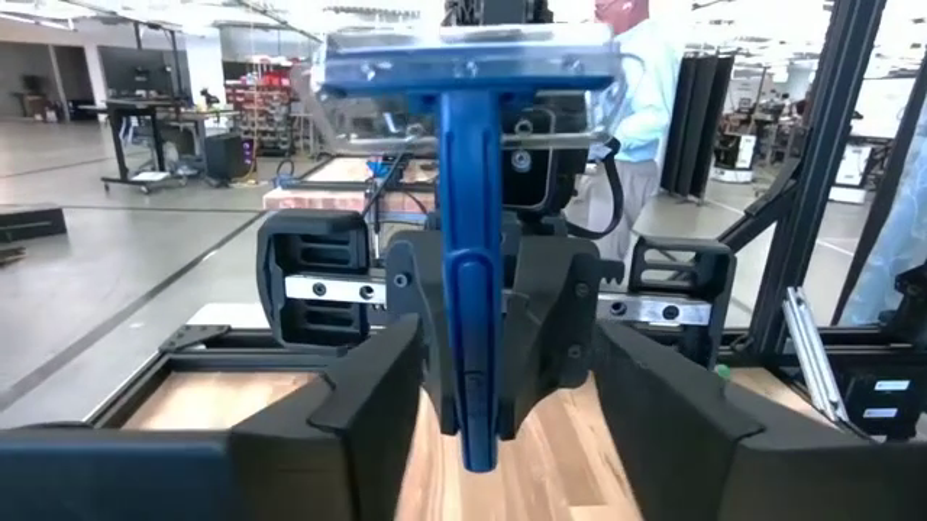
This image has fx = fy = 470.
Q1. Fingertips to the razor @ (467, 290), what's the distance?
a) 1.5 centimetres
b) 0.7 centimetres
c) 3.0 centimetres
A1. c) 3.0 centimetres

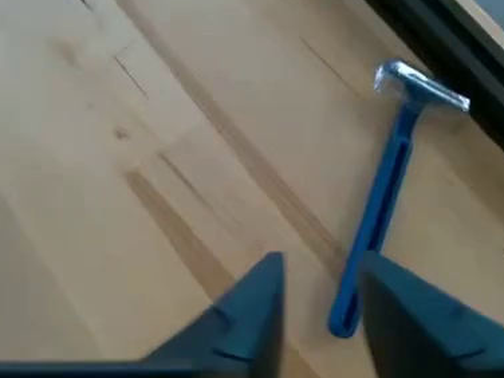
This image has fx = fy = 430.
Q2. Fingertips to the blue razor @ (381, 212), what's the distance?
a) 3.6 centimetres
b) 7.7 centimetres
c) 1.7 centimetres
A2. b) 7.7 centimetres

